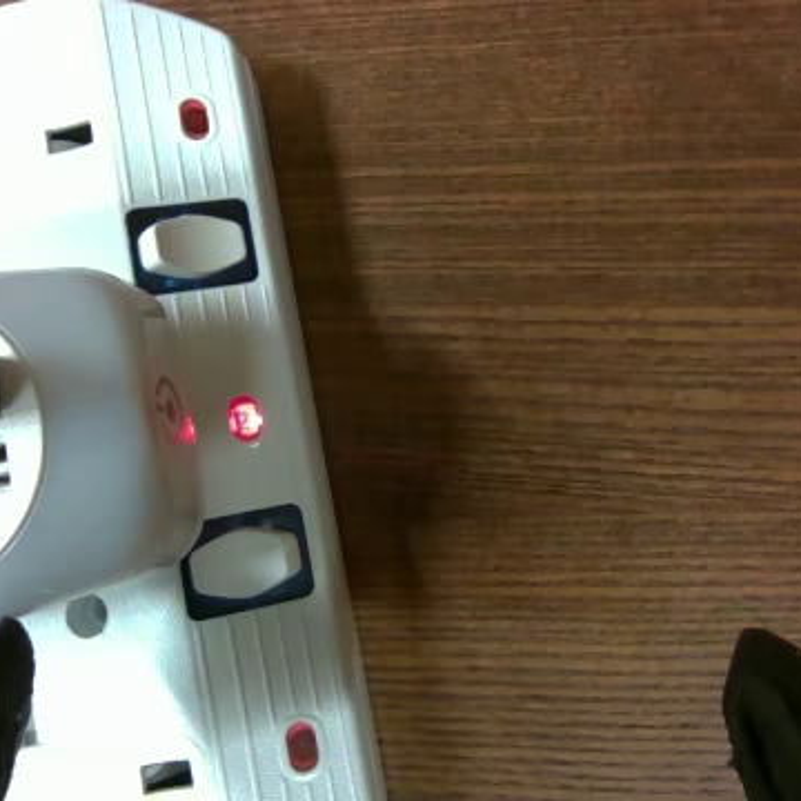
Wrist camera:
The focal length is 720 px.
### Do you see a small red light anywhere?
yes

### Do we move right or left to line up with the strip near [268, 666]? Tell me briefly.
To line up with the strip near [268, 666], the gripper must shift left.

